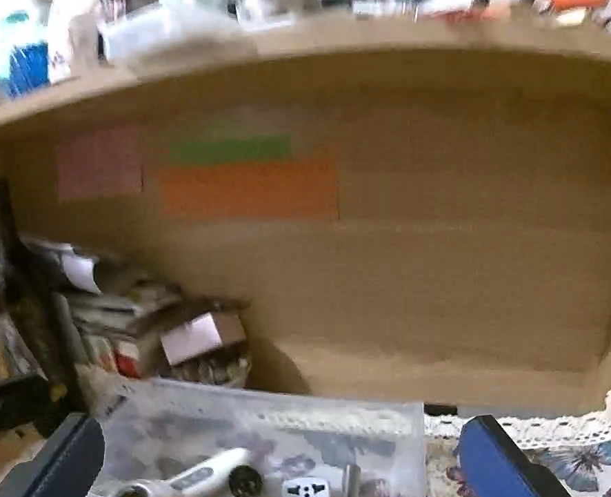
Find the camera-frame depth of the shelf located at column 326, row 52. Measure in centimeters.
20.6 centimeters or so.

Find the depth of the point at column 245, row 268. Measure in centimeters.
48.5 centimeters or so.

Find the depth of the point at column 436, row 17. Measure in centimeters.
18.5 centimeters or so.

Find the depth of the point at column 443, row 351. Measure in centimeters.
44.9 centimeters or so.

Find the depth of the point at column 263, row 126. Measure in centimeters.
43.9 centimeters or so.

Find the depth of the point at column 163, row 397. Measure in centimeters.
38.4 centimeters or so.

